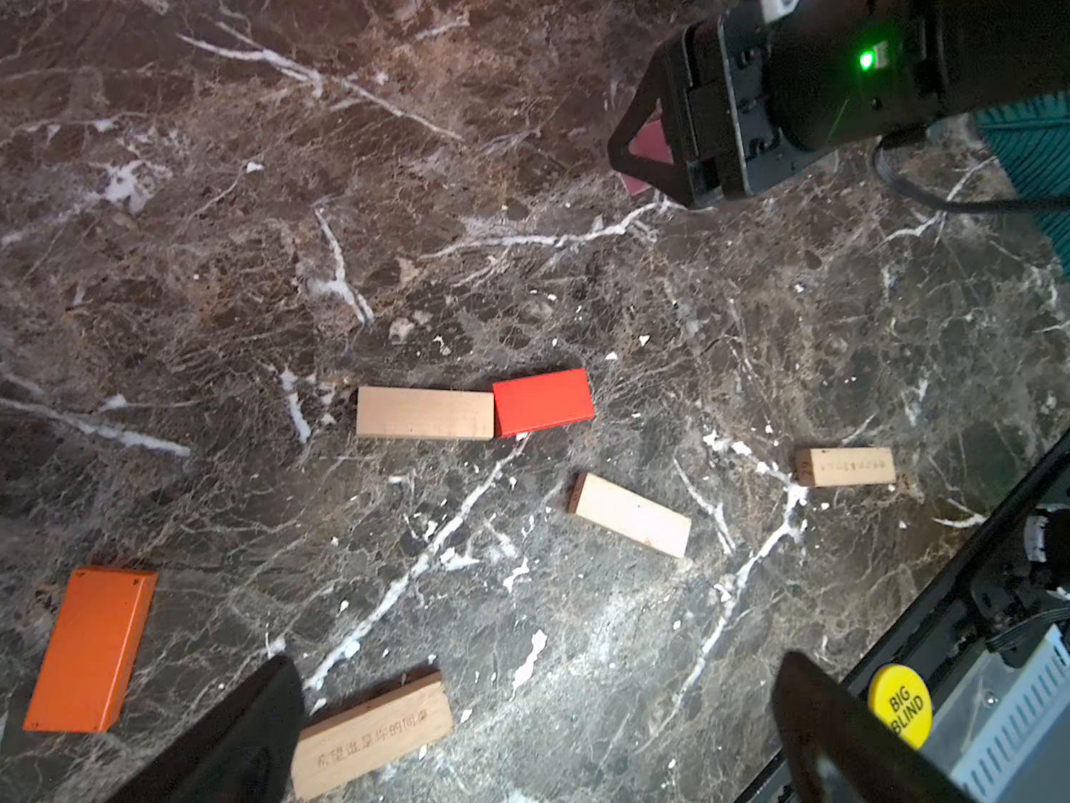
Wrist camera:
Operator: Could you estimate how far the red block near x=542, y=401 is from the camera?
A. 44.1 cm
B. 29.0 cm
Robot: B.
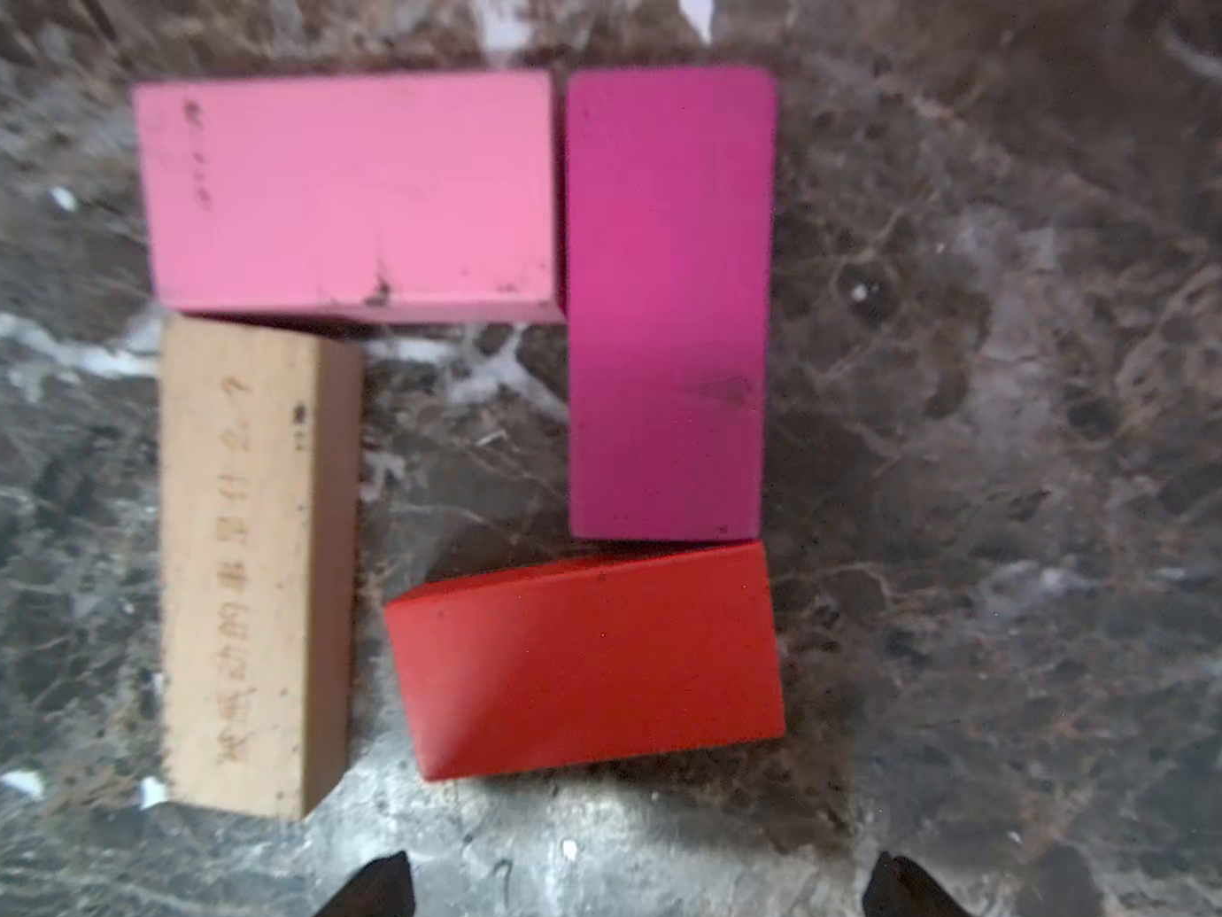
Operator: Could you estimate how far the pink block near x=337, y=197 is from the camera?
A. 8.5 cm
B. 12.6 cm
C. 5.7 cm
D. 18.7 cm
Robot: A.
